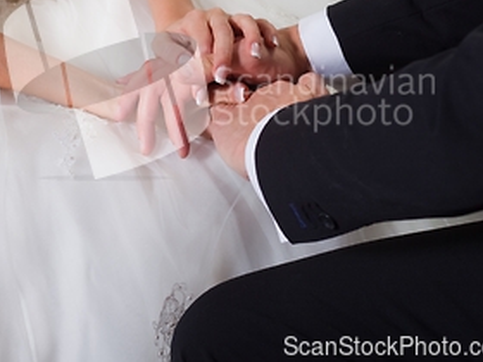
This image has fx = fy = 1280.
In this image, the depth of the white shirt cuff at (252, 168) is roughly 111 cm.
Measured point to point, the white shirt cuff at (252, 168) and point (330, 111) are 9 cm apart.
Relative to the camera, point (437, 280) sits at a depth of 111 cm.
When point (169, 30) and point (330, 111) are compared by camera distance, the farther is point (169, 30).
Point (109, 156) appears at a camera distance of 120 cm.
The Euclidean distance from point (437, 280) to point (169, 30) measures 39 cm.
